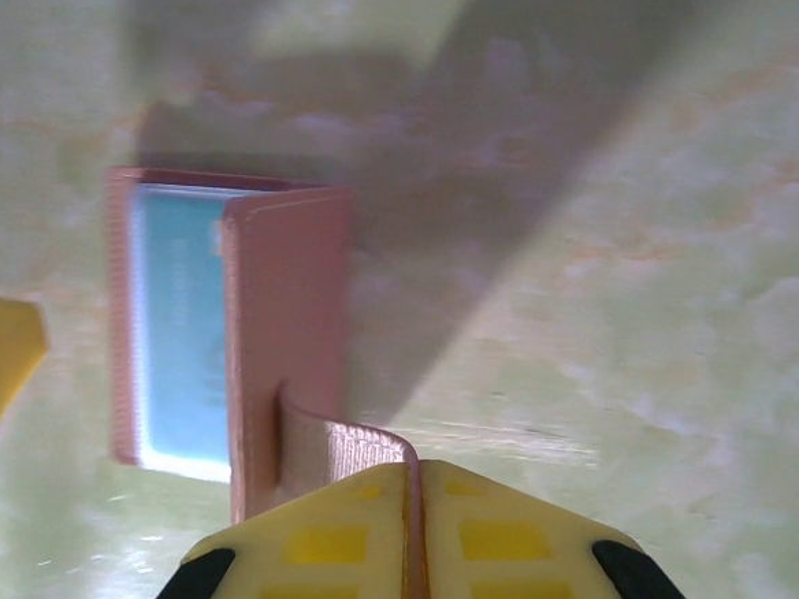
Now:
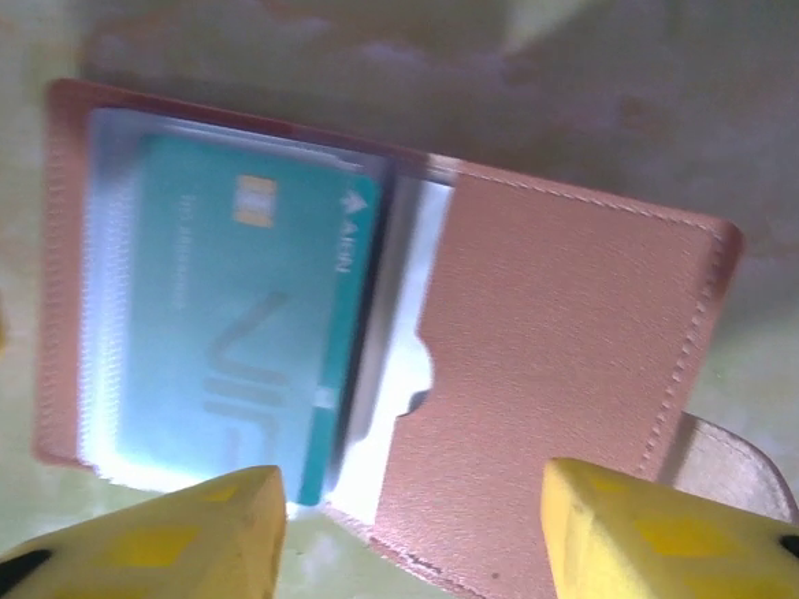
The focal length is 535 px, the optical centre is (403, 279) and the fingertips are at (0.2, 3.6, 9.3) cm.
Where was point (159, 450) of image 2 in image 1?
[180, 442]
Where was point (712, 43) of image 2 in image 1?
[568, 88]
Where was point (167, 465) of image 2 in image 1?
[187, 455]
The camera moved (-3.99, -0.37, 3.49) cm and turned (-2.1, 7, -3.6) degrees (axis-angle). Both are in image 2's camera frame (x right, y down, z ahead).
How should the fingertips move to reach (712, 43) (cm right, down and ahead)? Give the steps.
In image 1: (568, 88)
Lens distortion: small
Without the rotation = (568, 88) rotated by (2.1, -7, 3.6) degrees = (512, 80)
Disparity in x = 512 - 712 = -200 px
Pixels from centre = 512 - 403 = 109 px
Depth = (focal length × move right - pixels from centre × move ahead) / disparity = (535 × (-3.99) - 109 × 3.49) / (-200) = (-2134.65 - 380.41) / (-200) = -2515.06 / (-200) = 12.6 cm
Right of the camera ≈ 7.4 cm
Down from the camera ≈ -5.7 cm
Offset = (right, down, depth) - fingertips = (7.4, -5.7, 12.6) - (0.2, 3.6, 9.3) = (7.2, -9.3, 3.3) cm
Between the fingers? no
